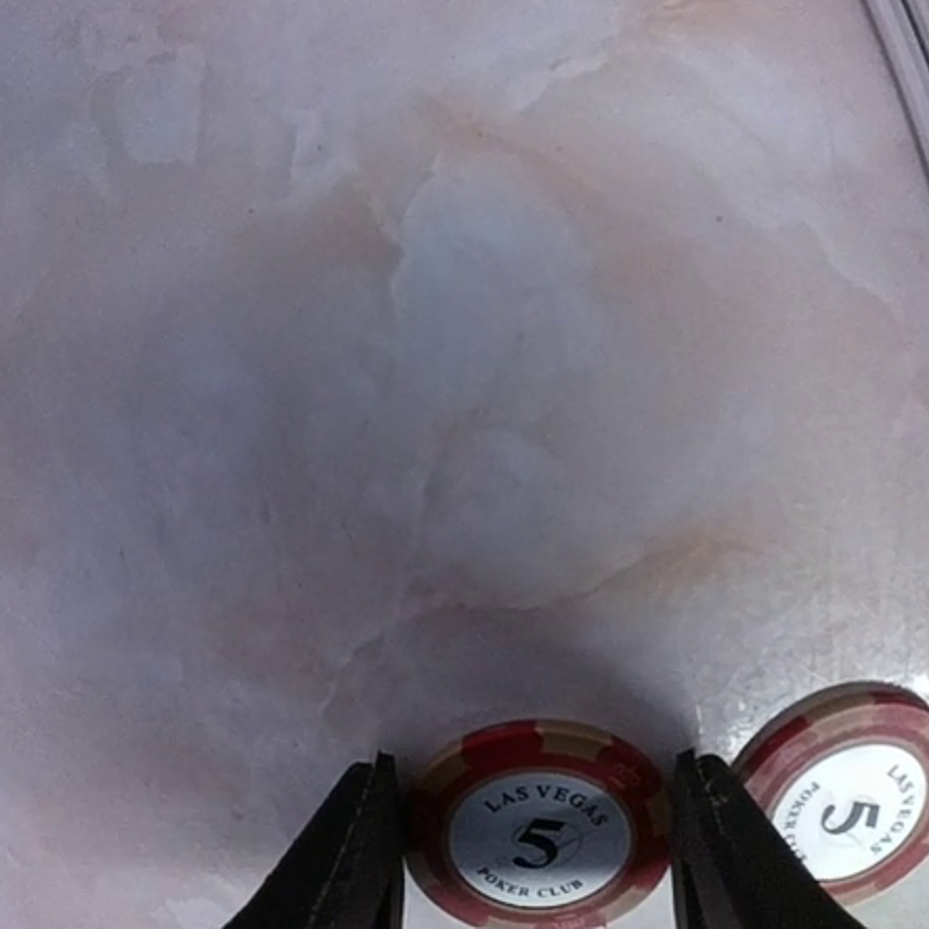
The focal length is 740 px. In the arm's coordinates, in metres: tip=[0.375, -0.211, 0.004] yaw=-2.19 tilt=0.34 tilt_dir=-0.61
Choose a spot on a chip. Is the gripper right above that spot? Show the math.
Chip: at (854, 772)
Going straight down, the gripper lands at: (533, 793)
Offset right in the picture ≈ 0.046 m
Offset up in the picture ≈ -0.001 m
Picture right, in the arm's axes = (cos(yaw), sin(yaw)) = (cos(-2.19), sin(-2.19)) = (-0.580, -0.814)
Picture up, in the arm's axes = (-sin(yaw), cos(yaw)) = (0.814, -0.580)
Move = offset right × picture right + offset up × picture up = 0.046 × (-0.580, -0.814) + (-0.001) × (0.814, -0.580) = (-0.027, -0.037) m
Goal = tip + move = (0.375, -0.211) + (-0.027, -0.037) = (0.348, -0.248) m
Length of the move = √((-0.027)² + (-0.037)²) = 0.046 m
Lined up (within 0.02 m)? 0.046 ≥ 0.02, so no
